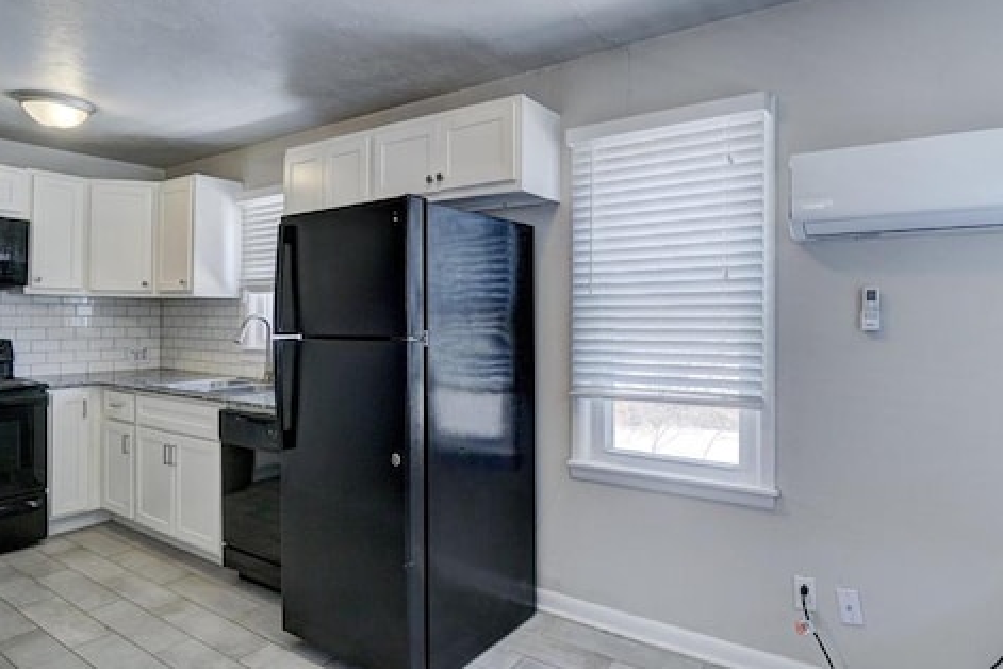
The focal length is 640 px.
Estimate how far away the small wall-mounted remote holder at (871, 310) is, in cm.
212.1
